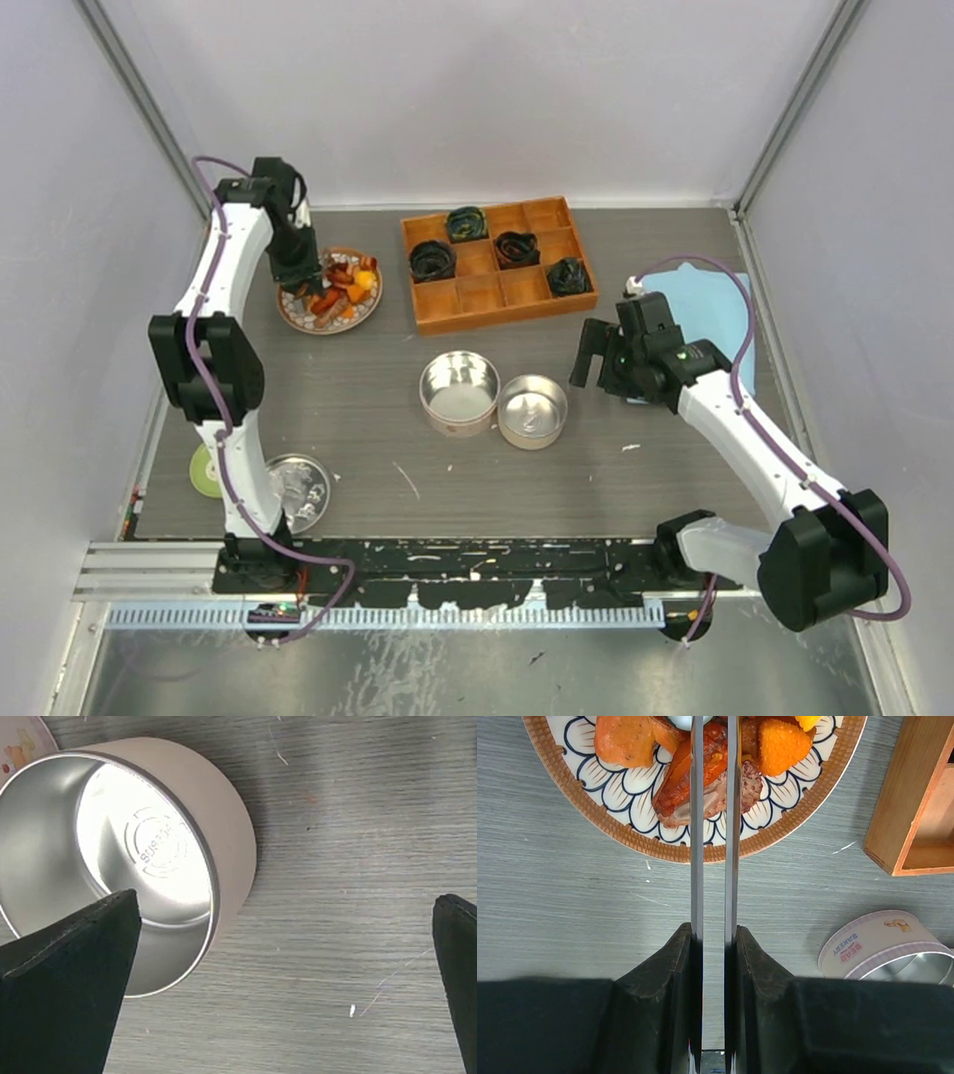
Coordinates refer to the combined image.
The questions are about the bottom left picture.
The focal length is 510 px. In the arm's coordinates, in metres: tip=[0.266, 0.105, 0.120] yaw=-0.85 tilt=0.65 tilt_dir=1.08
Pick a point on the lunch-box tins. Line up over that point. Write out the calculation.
Lunch-box tins: pixel (207, 811)
Going straight down, the gripper lands at: (344, 820)
Gap right in the image ≈ -0.051 m
Gap up in the image ≈ 0.012 m
Image right, in the arm's axes = (cos(yaw), sin(yaw)) = (cos(-0.85), sin(-0.85)) = (0.660, -0.751)
Image up, in the arm's axes = (-sin(yaw), cos(yaw)) = (0.751, 0.660)
Move = gap right · image right + gap up · image up = -0.051 · (0.660, -0.751) + 0.012 · (0.751, 0.660) = (-0.025, 0.046) m
Target = tip + move = (0.266, 0.105) + (-0.025, 0.046) = (0.241, 0.151) m
Length of the move = √((-0.025)² + 0.046²) = 0.052 m
Lined up to begin with (within 0.02 m)? 0.052 ≥ 0.02, so no
